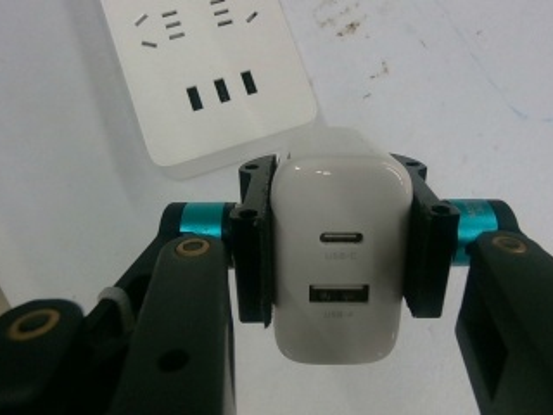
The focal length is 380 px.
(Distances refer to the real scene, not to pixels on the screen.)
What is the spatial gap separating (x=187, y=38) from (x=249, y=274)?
150mm

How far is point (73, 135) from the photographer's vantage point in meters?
0.212

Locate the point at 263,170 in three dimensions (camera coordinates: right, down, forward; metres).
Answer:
(-0.004, -0.011, 0.109)

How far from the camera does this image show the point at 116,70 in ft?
0.715

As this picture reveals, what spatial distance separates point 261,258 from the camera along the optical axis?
86mm

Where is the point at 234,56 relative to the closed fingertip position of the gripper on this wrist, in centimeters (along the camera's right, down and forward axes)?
(-3.7, -8.3, 7.9)

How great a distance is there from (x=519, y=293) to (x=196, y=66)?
0.174 metres

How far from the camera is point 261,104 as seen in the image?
0.187m

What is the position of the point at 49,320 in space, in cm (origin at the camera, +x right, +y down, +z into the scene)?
(-3.4, 1.7, 5.9)

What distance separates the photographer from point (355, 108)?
0.221 metres

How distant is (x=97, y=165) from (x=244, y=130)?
87 mm

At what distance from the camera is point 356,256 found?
92 mm

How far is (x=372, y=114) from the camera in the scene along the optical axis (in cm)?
22.1

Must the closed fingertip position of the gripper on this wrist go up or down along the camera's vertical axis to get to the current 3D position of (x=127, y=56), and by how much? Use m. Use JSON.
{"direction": "up", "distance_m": 0.081}

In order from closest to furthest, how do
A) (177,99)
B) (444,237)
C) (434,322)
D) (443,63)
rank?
(444,237) < (177,99) < (434,322) < (443,63)

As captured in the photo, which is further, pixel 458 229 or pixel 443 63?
pixel 443 63

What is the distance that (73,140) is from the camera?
212 millimetres

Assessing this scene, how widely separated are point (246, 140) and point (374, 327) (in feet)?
0.379

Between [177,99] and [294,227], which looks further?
[177,99]

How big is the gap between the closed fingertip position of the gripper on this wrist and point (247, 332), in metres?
0.112

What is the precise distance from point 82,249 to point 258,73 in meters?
0.130

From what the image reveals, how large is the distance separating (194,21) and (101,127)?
0.254 feet

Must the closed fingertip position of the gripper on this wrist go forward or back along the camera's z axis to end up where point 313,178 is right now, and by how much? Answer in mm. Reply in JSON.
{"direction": "back", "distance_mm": 24}

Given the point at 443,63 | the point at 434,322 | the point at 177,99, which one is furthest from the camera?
the point at 443,63

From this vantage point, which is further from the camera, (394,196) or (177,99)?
(177,99)

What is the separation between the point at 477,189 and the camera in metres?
0.218

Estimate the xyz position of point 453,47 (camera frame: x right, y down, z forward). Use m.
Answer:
(0.112, -0.101, 0.229)
